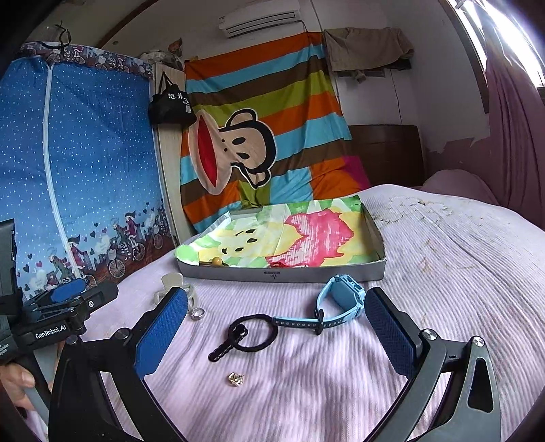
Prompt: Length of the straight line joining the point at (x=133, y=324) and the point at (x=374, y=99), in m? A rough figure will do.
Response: 1.94 m

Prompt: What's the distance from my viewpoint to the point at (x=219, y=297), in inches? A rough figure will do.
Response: 11 in

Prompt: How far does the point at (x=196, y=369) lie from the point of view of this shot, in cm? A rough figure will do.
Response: 17 cm

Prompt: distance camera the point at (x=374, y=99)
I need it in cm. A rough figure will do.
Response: 134 cm

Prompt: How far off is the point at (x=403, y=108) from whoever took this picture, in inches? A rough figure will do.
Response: 50 in

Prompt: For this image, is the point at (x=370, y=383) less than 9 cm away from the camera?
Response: No

